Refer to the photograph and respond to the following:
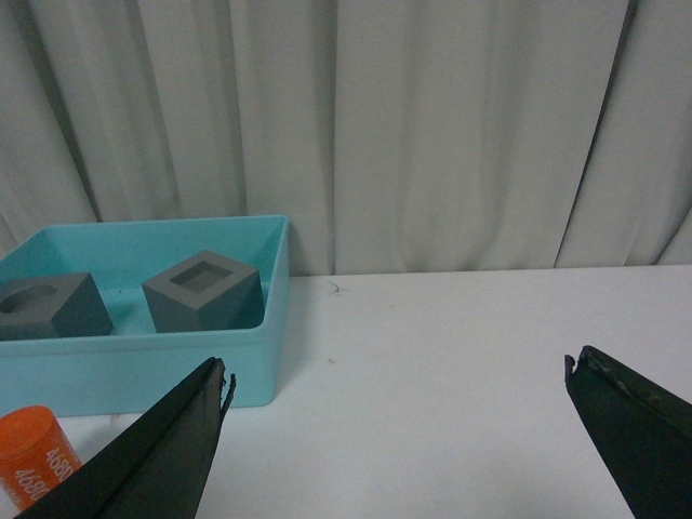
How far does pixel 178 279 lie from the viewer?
0.475m

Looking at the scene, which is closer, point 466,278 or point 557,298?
point 557,298

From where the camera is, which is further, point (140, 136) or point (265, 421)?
point (140, 136)

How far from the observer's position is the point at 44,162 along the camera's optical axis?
1.708 feet

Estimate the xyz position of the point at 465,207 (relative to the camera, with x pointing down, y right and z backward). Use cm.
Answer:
(-7.7, 15.8, -57.3)

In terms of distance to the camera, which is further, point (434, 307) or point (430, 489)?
point (434, 307)

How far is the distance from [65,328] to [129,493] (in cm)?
45.0

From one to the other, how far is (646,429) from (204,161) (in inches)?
20.69

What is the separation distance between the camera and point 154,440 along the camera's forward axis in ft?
0.237

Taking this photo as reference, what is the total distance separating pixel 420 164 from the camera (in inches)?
21.03

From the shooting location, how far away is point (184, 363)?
38.1 cm

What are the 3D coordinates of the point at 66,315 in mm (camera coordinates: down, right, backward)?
(52, -288, -439)

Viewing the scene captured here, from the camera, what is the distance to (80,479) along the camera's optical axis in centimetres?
6.5

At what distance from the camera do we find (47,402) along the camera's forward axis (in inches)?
15.84

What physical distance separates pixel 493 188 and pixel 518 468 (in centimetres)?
33.9

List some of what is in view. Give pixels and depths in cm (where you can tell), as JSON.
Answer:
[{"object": "cylinder", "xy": [31, 461], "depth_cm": 30.0}, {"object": "box", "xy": [141, 357]}]

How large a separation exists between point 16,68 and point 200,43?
206 mm

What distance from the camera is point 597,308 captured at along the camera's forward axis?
0.548m
